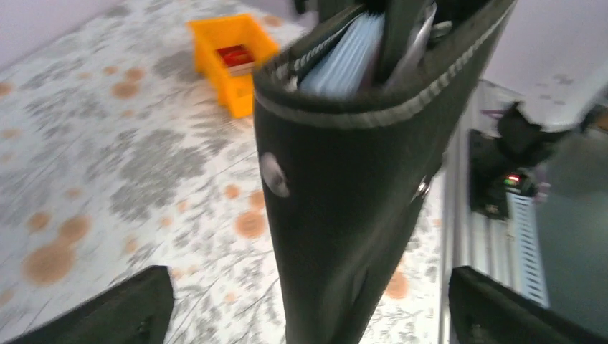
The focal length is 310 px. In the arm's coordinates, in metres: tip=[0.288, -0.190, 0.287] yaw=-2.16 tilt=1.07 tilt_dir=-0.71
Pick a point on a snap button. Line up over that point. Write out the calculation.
Snap button: at (273, 175)
Spot straight below the gripper: (311, 283)
Offset right in the image ≈ -0.017 m
Offset up in the image ≈ 0.004 m
Image right, in the arm's axes = (cos(yaw), sin(yaw)) = (cos(-2.16), sin(-2.16)) = (-0.556, -0.831)
Image up, in the arm's axes = (-sin(yaw), cos(yaw)) = (0.831, -0.556)
Move = offset right × image right + offset up × image up = -0.017 × (-0.556, -0.831) + 0.004 × (0.831, -0.556) = (0.013, 0.012) m
Goal = tip + move = (0.288, -0.190) + (0.013, 0.012) = (0.301, -0.178) m
Length of the move = √(0.013² + 0.012²) = 0.018 m
Lined up before moving (within 0.02 m)? 0.018 < 0.02, so yes
